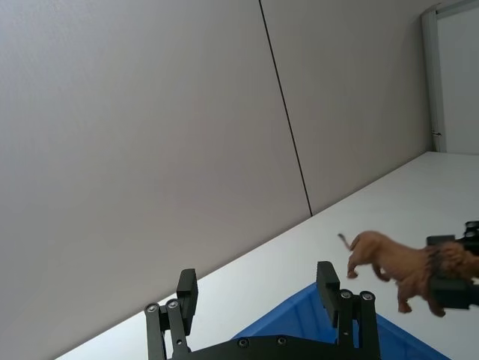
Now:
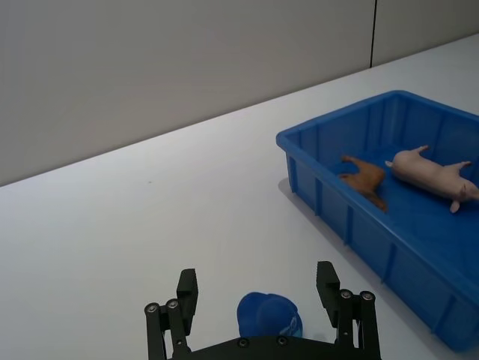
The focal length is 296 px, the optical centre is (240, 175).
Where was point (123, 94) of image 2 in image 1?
[63, 303]
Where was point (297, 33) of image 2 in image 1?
[233, 206]
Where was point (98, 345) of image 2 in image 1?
out of view
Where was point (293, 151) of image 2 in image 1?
out of view
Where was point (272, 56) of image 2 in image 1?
[212, 231]
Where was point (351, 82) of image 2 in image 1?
[293, 238]
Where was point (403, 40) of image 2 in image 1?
[335, 186]
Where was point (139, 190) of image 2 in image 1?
out of view
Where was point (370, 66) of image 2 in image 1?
[311, 214]
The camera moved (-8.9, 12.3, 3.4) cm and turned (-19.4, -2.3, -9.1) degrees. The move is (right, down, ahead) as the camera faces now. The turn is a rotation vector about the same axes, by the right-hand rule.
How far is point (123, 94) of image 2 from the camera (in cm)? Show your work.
Match in image 1: (63, 303)
Lens distortion: small
Corrected for the turn = (63, 303) rotated by (19.4, 2.3, 9.1) degrees = (81, 169)
Parallax in y = 169 - 94 = 75 px
Pixels from centre = 169 - 175 = -6 px
Depth = (focal length * move down - pixels from centre * move ahead) / parallax = (296 * 12.3 - (-6) * 3.4) / 75 = (3640.8 - (-20.4)) / 75 = 3661.2 / 75 = 48.8 cm
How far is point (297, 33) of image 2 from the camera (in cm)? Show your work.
Match in image 1: (233, 206)
Lens distortion: small
Corrected for the turn = (233, 206) rotated by (19.4, 2.3, 9.1) degrees = (248, 104)
Parallax in y = 104 - 33 = 71 px
Pixels from centre = 104 - 175 = -71 px
Depth = (focal length * move down - pixels from centre * move ahead) / parallax = (296 * 12.3 - (-71) * 3.4) / 71 = (3640.8 - (-241.4)) / 71 = 3882.2 / 71 = 54.7 cm
